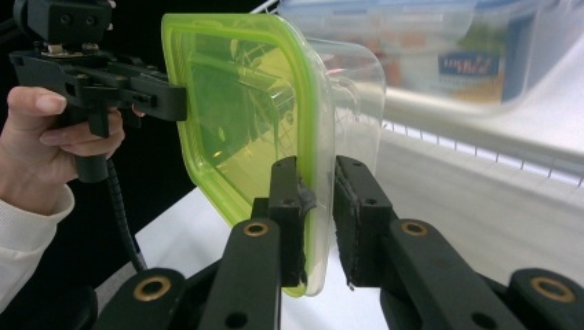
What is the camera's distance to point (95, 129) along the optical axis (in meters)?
0.23

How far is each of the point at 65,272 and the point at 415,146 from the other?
1.35m

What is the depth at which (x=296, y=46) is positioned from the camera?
0.09 meters

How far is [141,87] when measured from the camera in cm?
20.2

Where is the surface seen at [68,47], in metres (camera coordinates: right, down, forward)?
(-0.174, -0.092, 0.231)

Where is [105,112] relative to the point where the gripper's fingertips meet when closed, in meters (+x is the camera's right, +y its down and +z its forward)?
(-0.144, -0.045, 0.103)

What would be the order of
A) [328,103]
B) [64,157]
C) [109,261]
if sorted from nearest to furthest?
[328,103], [64,157], [109,261]

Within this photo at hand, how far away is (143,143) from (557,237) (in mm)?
1186

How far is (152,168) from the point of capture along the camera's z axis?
3.903 feet

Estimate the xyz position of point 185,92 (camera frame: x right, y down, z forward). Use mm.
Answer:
(-78, -53, 219)

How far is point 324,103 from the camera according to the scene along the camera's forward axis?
88mm

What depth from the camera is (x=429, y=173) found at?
411 millimetres

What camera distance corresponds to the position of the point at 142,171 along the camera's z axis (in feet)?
3.83

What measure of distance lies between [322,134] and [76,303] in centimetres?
53.8

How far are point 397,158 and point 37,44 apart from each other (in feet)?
1.39

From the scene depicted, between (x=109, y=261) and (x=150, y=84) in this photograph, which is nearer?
(x=150, y=84)

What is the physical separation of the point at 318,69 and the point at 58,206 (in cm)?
35.2

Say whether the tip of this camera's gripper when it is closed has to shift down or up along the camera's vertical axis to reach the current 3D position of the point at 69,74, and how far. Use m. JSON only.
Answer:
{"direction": "up", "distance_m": 0.066}

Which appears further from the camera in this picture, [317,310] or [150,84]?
[317,310]

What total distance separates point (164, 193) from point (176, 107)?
1165 mm

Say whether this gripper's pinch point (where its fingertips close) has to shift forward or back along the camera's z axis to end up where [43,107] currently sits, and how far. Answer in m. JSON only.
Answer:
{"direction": "forward", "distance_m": 0.088}

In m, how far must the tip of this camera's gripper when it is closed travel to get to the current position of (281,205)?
0.04

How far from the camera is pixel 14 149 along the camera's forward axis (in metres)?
0.25

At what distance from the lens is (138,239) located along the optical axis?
1.760 feet

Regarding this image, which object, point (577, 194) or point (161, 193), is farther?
point (161, 193)

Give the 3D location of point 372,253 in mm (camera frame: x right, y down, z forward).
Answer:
(20, 22, 75)

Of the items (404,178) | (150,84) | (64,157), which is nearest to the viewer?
(150,84)
